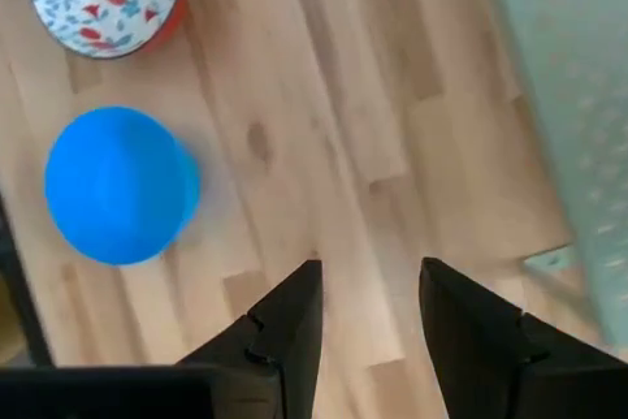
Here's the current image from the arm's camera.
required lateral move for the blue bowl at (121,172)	Left
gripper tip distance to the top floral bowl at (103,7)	35.7 centimeters
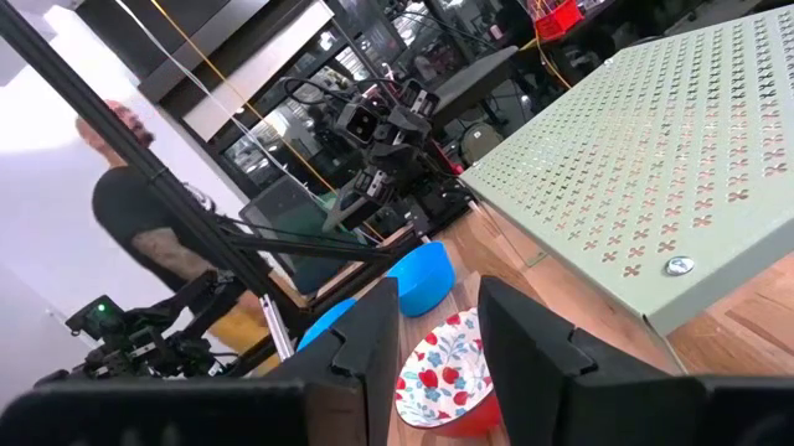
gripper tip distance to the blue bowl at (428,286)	42.9 centimeters
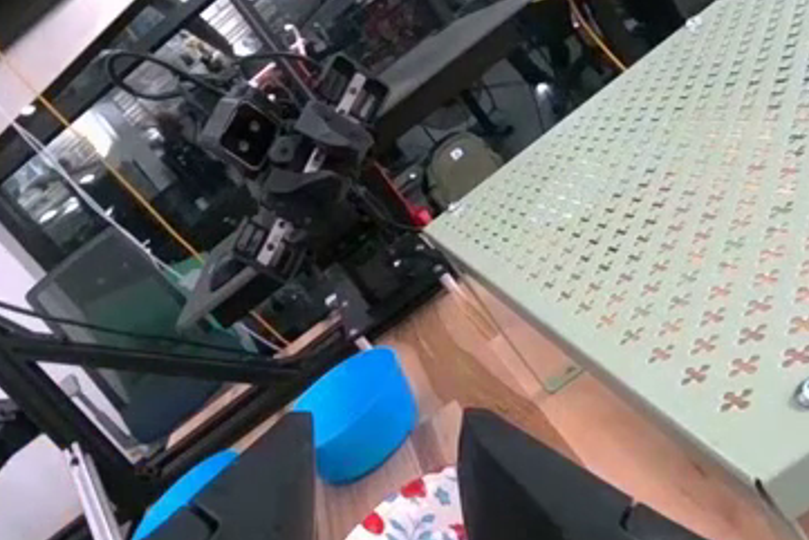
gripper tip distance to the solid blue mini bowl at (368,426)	42.9 centimeters
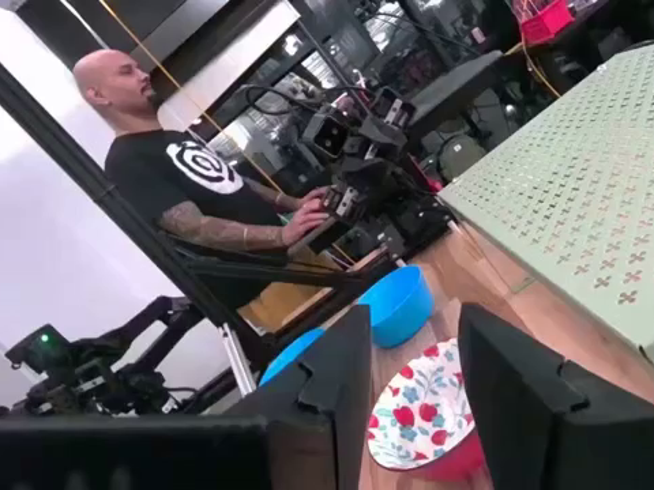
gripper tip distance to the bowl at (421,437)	28.4 centimeters
